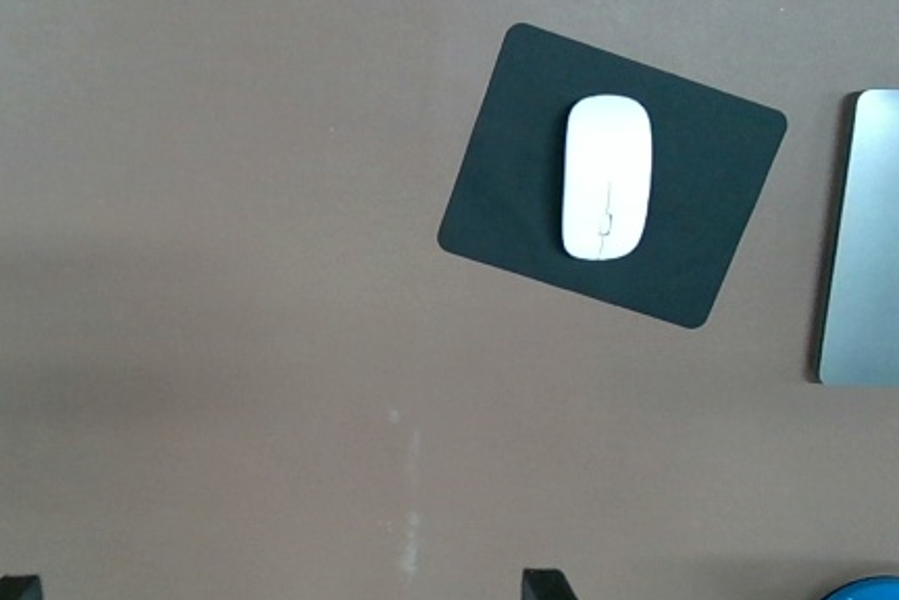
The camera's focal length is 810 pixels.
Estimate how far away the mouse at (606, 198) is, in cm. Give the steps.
Real span ~ 11.2 cm
Endpoints: (603, 258), (612, 94)
Span in the image = sqrt((612 - 603)**2 + (258 - 94)**2) = 164 px
Distance from the camera = focal length * real span / span in the image = 810 * 11.2 / 164 = 55.3 cm
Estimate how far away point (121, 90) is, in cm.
55.3
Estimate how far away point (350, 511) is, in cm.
61.8
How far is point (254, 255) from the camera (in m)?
0.576
